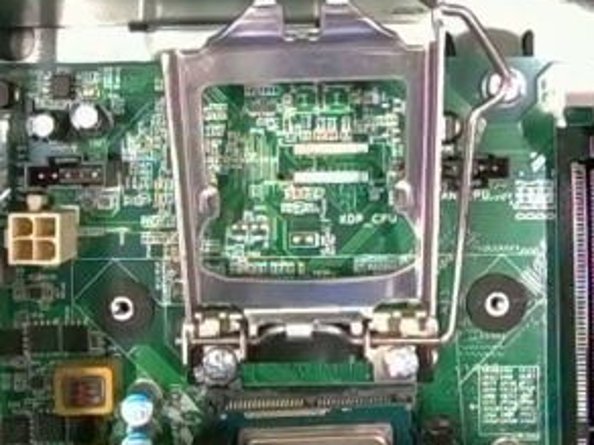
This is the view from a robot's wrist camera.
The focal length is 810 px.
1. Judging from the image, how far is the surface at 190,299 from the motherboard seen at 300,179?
1.3in
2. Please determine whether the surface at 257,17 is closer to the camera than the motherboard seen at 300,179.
yes
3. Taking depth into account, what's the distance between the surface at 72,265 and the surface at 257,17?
2.6in
